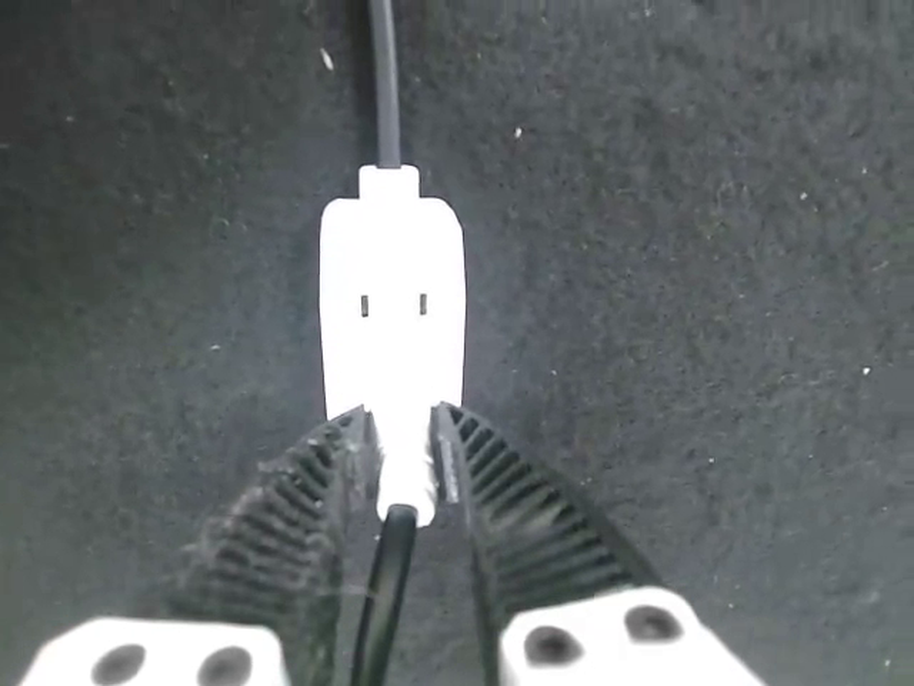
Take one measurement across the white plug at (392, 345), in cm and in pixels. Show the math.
True span ≈ 3.2 cm
Endpoints: (323, 345), (463, 345)
Span in pixels = 463 - 323 = 140 px
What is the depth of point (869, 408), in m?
0.17
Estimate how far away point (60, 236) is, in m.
0.14
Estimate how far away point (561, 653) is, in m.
0.07
